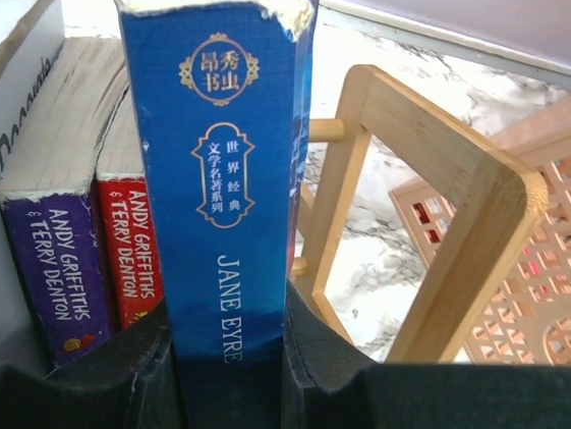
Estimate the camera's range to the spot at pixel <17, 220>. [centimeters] 9.9 centimeters
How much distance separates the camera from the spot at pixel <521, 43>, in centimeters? 54.7 centimeters
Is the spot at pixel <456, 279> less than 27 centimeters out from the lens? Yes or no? yes
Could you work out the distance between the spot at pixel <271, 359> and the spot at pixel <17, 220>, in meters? 0.068 meters
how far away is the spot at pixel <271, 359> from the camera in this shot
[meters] 0.102 meters
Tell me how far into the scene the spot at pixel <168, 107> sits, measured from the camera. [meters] 0.068 meters
